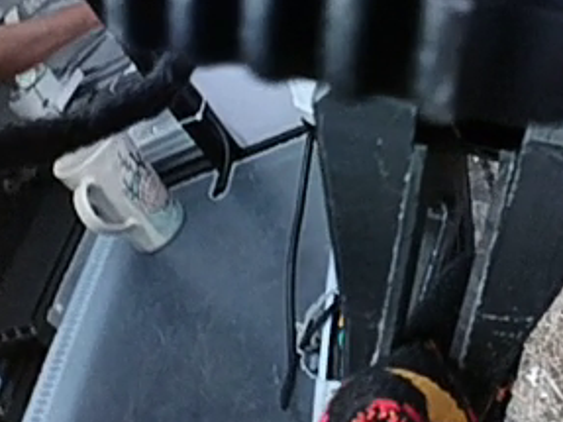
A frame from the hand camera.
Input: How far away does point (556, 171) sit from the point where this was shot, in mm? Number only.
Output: 100
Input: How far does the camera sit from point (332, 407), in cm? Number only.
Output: 10.0
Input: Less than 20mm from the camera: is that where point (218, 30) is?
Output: no
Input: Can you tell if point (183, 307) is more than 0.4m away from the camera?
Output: yes
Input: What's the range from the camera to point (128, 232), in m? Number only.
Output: 0.744
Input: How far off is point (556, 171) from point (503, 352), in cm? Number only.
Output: 3.4
